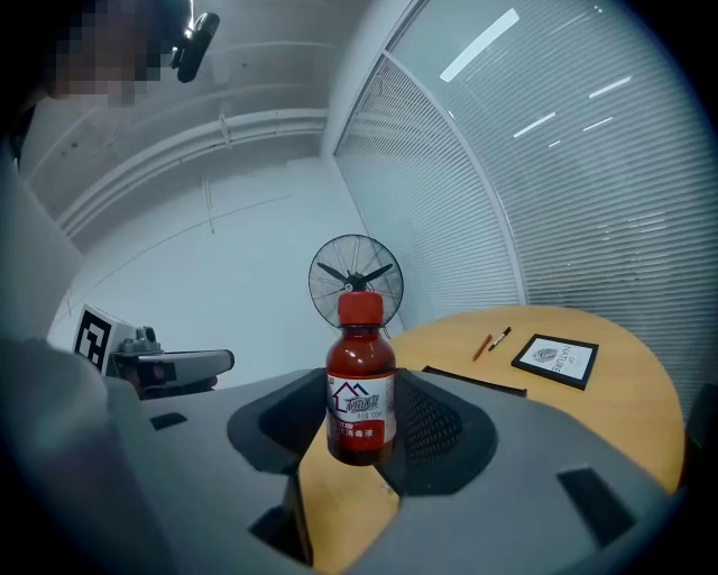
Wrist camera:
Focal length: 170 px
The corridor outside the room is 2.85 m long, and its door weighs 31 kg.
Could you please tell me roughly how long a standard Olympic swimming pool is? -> About 50 metres.
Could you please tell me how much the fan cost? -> Sorry, the photo can't show that.
From where this photo was taken, how far away is the small bottle near (360, 388)? -> Approx. 10 centimetres
How far away does the spot at (321, 256) sit from the point where this was shot? -> Approx. 130 centimetres
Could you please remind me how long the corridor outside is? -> The corridor outside is 2.85 m long.
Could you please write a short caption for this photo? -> A gripper holds up a red-capped bottle in an office-like room.
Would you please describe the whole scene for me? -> A gripper holds a reddish-brown bottle with a red cap above a wooden table in a pale room. A black fan stands behind it, and a framed print and two pens lie on the table. Large glass panels with horizontal blinds line the right side.
